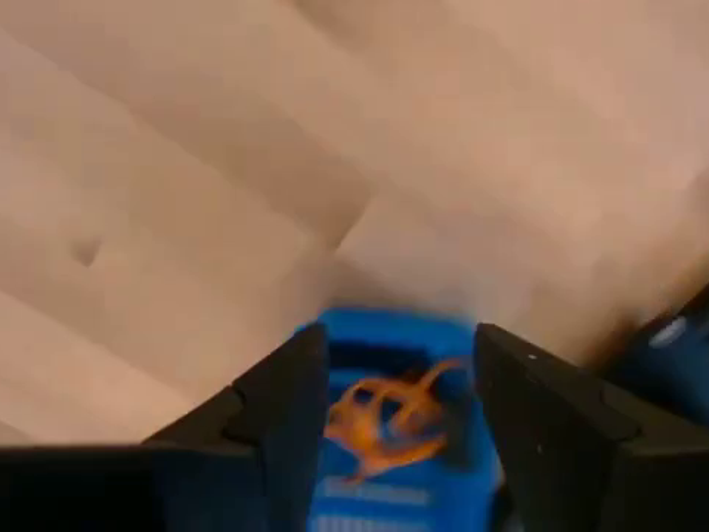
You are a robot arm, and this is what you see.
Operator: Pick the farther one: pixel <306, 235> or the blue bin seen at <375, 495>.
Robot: the blue bin seen at <375, 495>
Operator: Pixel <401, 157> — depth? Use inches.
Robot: about 10.3 inches
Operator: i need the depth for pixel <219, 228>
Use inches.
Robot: about 11.0 inches
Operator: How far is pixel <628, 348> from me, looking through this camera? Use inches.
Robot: about 10.7 inches
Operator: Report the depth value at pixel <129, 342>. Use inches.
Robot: about 12.1 inches
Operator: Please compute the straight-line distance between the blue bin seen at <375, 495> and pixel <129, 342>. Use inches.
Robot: about 7.5 inches
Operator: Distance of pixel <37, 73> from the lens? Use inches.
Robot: about 10.0 inches
